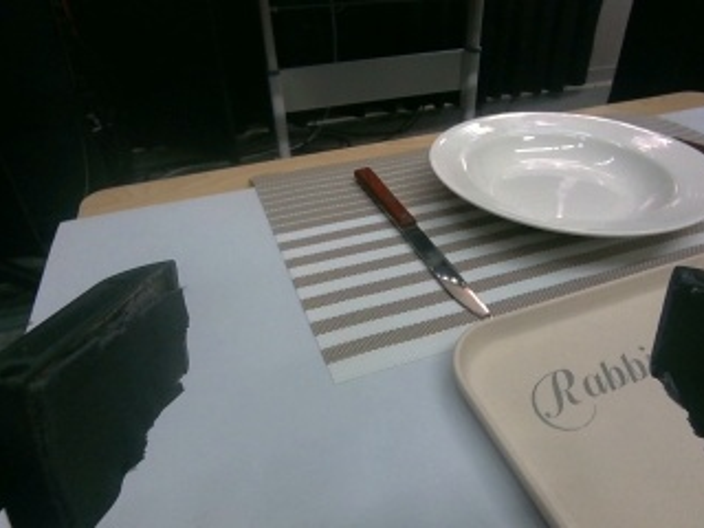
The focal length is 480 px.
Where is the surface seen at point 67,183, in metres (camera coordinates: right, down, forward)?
(-0.750, -0.212, 1.290)

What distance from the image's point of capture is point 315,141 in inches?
81.83

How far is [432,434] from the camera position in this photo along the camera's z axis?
0.216 m

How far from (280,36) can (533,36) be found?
1.261m

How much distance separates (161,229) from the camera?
0.374 metres

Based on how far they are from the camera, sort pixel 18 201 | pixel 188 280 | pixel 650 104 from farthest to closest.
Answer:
pixel 18 201 → pixel 650 104 → pixel 188 280

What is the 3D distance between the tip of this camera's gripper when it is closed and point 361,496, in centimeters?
12.0

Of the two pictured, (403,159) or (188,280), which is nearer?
(188,280)

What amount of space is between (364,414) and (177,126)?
171.7cm

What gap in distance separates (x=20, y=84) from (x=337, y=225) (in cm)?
115.2

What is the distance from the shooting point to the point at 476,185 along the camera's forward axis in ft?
1.197

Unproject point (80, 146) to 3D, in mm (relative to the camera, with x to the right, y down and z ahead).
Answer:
(-697, -303, 1256)

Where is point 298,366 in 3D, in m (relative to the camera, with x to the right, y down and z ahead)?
(-0.028, 0.054, 0.253)

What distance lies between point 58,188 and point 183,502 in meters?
1.328

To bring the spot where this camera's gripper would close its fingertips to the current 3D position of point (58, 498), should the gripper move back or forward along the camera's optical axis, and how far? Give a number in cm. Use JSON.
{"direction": "back", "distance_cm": 5.3}

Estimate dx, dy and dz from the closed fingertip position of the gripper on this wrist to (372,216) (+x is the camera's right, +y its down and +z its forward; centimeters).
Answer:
(0.2, -4.4, 25.9)

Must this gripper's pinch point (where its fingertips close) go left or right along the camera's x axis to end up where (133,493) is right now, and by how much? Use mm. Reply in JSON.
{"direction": "left", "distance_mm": 106}

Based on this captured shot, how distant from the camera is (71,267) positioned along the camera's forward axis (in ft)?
1.110

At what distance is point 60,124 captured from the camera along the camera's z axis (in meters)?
1.213

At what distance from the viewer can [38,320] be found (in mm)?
296

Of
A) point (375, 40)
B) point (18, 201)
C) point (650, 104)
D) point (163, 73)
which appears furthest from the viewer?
point (375, 40)

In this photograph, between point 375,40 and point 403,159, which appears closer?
point 403,159

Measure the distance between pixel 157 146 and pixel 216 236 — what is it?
1646 mm

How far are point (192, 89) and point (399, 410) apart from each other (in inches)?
63.81

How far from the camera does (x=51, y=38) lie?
3.688 feet

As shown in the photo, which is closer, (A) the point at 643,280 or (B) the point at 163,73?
(A) the point at 643,280

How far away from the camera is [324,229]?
360mm
